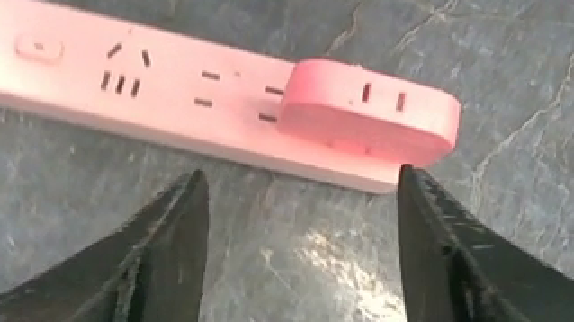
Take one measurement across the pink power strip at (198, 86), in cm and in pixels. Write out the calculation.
Physical size ≈ 4.6 cm
Edges: (185, 147), (208, 44)
Size in pixels = √((208 - 185)² + (147 - 44)²) = 106 px
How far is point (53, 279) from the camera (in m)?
0.090
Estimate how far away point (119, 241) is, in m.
0.104
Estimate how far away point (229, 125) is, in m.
0.294
